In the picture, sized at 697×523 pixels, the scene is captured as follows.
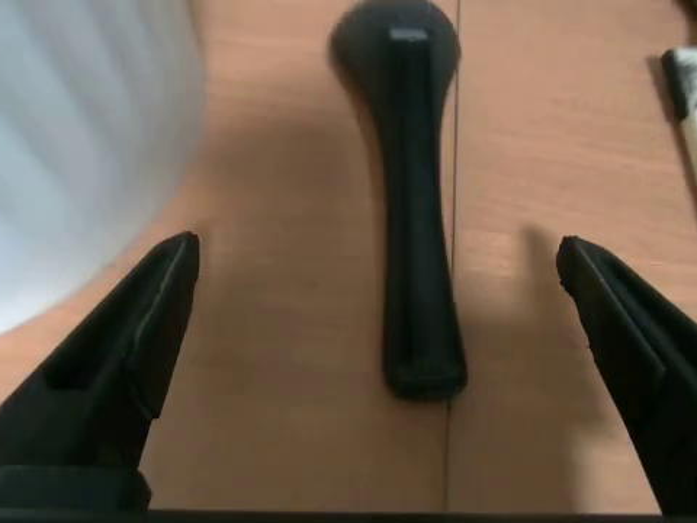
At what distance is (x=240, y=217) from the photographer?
0.152 meters

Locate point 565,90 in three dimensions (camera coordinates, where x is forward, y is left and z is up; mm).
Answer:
(179, -82, 65)

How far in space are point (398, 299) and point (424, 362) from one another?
0.019 m

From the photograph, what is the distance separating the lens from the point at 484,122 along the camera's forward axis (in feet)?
0.562

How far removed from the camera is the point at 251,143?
16.3 centimetres

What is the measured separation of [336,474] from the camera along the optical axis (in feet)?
0.406

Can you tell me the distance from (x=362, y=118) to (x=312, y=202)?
1.52 inches

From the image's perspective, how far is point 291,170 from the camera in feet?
0.524

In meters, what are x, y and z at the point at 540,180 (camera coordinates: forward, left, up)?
(0.162, -0.066, 0.028)

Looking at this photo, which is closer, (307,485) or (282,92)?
(307,485)

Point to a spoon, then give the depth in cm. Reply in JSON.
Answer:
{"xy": [410, 204], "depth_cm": 14.5}

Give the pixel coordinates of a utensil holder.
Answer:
[15, 160]

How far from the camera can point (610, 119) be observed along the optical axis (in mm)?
176

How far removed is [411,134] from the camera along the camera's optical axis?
0.501 ft

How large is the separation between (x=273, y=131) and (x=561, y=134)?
103 millimetres

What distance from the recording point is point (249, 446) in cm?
12.5

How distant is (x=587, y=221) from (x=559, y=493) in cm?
8.5
